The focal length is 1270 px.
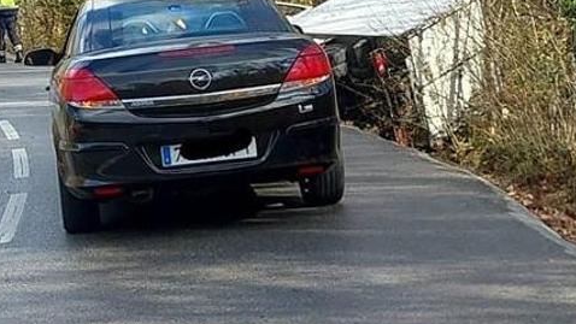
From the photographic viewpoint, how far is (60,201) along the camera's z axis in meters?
9.12

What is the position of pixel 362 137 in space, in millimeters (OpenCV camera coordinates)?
(780, -253, 13471)

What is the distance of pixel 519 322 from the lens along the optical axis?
6.30m

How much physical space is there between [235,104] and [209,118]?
19 centimetres

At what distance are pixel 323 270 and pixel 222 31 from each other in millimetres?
2141

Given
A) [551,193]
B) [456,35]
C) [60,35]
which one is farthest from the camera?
[60,35]

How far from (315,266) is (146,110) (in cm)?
146

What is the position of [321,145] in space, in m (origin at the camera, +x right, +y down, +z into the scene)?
(0.21, -0.11, 8.28)

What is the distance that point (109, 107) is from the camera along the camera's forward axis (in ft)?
26.0

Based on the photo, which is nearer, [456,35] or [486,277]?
[486,277]

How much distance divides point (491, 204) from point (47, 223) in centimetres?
329

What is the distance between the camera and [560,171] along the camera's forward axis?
1144 centimetres

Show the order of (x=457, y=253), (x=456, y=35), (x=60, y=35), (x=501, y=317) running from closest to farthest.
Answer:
(x=501, y=317) < (x=457, y=253) < (x=456, y=35) < (x=60, y=35)

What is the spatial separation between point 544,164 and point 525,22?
4.90 ft

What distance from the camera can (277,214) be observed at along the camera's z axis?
360 inches

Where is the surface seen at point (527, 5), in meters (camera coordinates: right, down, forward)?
(2.27, -1.48, 12.23)

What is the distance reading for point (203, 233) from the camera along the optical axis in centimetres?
868

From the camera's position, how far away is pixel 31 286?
294 inches

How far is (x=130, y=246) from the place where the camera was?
841 cm

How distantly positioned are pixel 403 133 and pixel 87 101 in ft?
20.0

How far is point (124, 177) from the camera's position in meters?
7.98

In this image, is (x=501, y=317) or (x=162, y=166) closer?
(x=501, y=317)

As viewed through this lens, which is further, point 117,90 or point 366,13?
point 366,13
